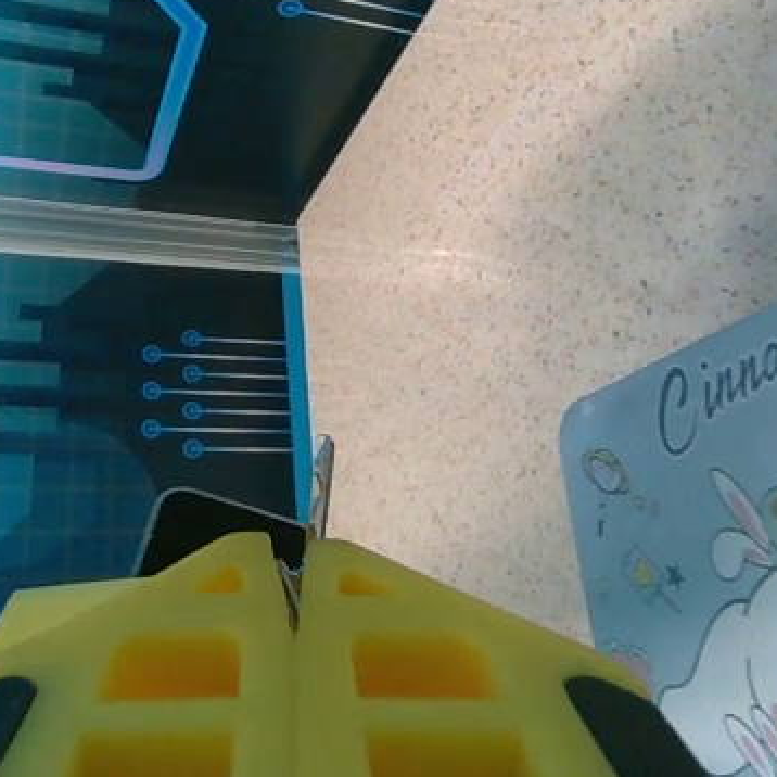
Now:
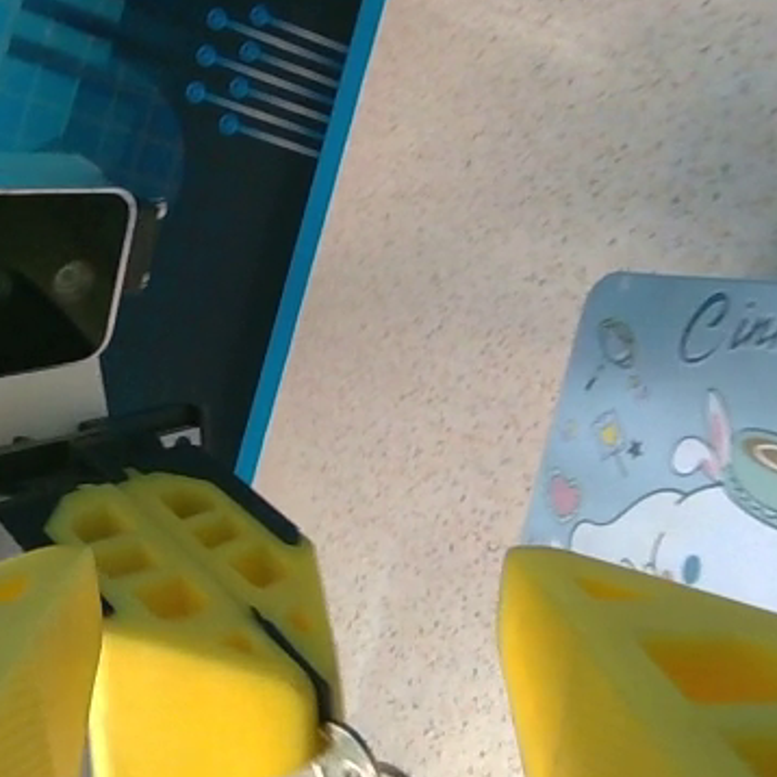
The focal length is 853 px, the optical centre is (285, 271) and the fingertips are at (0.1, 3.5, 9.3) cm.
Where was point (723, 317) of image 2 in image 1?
[687, 392]
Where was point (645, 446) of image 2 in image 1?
[682, 566]
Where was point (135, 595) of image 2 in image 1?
out of view
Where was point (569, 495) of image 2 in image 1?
[638, 665]
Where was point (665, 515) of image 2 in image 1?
[740, 634]
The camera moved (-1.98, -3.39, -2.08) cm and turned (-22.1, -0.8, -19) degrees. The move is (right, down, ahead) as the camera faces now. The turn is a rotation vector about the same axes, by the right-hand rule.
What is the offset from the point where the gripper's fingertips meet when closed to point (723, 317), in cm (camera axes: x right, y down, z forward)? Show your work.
In image 1: (687, 392)
Lens distortion: small
Without the rotation = (687, 392) rotated by (22.1, 0.8, 19) degrees = (691, 193)
Parallax in y = 193 − 317 = -124 px
Pixels from centre = 193 − 271 = -78 px
Depth = (focal length × move down − pixels from centre × move ahead) / parallax = (853 × (-3.39) − (-78) × (-2.08)) / (-124) = (-2891.67 − 162.24) / (-124) = -3053.91 / (-124) = 24.6 cm
Right of the camera ≈ 12.8 cm
Down from the camera ≈ 1.4 cm
From the fingertips = (right, down, depth) − fingertips = (12.8, 1.4, 24.6) − (0.1, 3.5, 9.3) = (12.7, -2.1, 15.3) cm
Would closing now pinch that exact spot? no
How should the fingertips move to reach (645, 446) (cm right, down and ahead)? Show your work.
In image 1: (682, 566)
Lens distortion: small
Without the rotation = (682, 566) rotated by (22.1, 0.8, 19) degrees = (607, 337)
Parallax in y = 337 − 446 = -109 px
Pixels from centre = 337 − 271 = 66 px
Depth = (focal length × move down − pixels from centre × move ahead) / parallax = (853 × (-3.39) − 66 × (-2.08)) / (-109) = (-2891.67 − (-137.28)) / (-109) = -2754.39 / (-109) = 25.3 cm
Right of the camera = (x − centre x) × depth / focal length = (645 − 285) × 25.3 / 853 = 10.7 cm
Down from the camera = (y − centre y) × depth / focal length = (446 − 271) × 25.3 / 853 = 5.2 cm
From the fingertips = (right, down, depth) − fingertips = (10.7, 5.2, 25.3) − (0.1, 3.5, 9.3) = (10.6, 1.7, 16.0) cm
Would closing now pinch that exact spot? no
